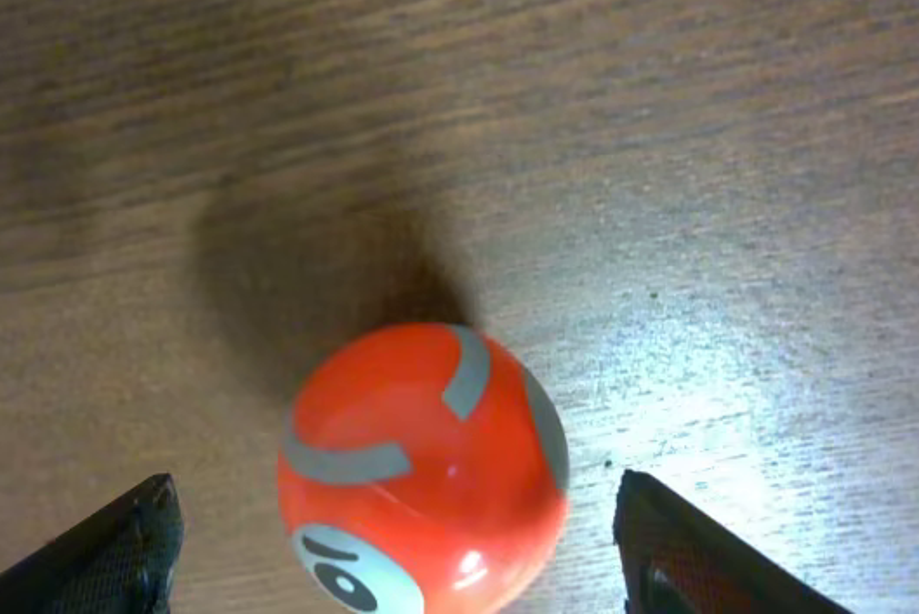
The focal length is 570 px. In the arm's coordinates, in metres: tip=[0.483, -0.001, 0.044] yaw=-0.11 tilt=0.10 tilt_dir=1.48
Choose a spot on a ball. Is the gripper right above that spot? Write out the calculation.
Ball: at (421, 463)
Spot straight below the gripper: (383, 506)
Error right in the picture ≈ 0.006 m
Error up in the picture ≈ 0.008 m
Picture right, in the arm's axes = (cos(yaw), sin(yaw)) = (cos(-0.11), sin(-0.11)) = (0.994, -0.110)
Picture up, in the arm's axes = (-sin(yaw), cos(yaw)) = (0.110, 0.994)
Move = error right × picture right + error up × picture up = 0.006 × (0.994, -0.110) + 0.008 × (0.110, 0.994) = (0.007, 0.007) m
New position = tip + move = (0.483, -0.001) + (0.007, 0.007) = (0.490, 0.006) m
Length of the move = √(0.007² + 0.007²) = 0.010 m
Lined up (within 0.02 m)? 0.010 < 0.02, so yes
